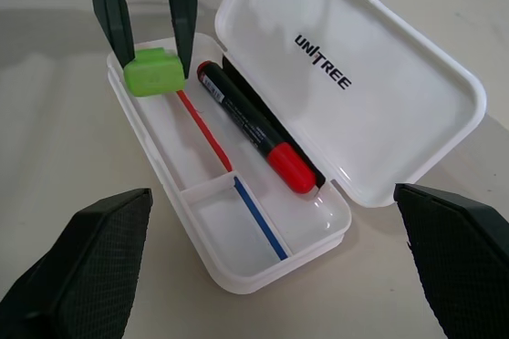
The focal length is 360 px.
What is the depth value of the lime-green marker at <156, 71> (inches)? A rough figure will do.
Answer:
7 inches from the camera.
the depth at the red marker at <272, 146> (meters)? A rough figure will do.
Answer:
That's 0.22 meters.
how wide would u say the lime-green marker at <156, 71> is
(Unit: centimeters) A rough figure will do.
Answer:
3 centimeters, roughly.
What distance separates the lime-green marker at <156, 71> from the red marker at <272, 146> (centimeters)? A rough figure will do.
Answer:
I'd say 8 centimeters.
